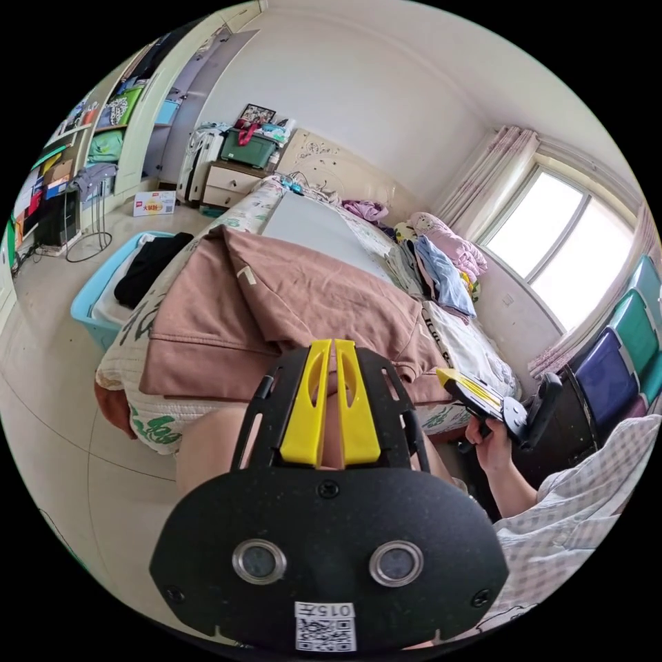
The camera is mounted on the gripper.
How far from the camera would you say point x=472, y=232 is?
173.7 cm

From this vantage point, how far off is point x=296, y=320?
28.0 cm

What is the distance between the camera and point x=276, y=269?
35.0 cm

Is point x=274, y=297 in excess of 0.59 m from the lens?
nope

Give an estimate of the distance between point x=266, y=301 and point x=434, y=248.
93.7 cm

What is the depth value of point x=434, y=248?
85.3 cm

